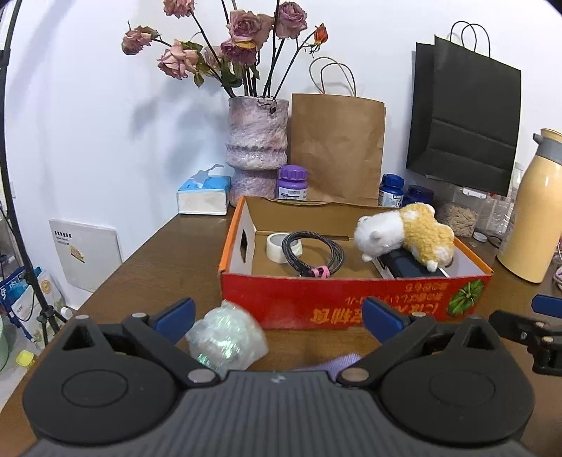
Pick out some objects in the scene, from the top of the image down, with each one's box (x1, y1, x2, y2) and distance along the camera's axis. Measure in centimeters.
- black paper bag: [407, 36, 521, 195]; 40.9 cm
- brown paper bag: [290, 57, 385, 205]; 51.7 cm
- stone flower vase: [226, 97, 289, 206]; 48.7 cm
- purple plastic jar: [276, 165, 308, 200]; 51.7 cm
- blue tissue pack: [177, 176, 230, 215]; 51.4 cm
- red cardboard box: [219, 197, 493, 329]; 23.4 cm
- yellow white plush toy: [354, 203, 454, 272]; 29.8 cm
- black coiled cable: [282, 231, 345, 277]; 37.6 cm
- white tape roll: [266, 232, 303, 264]; 37.8 cm

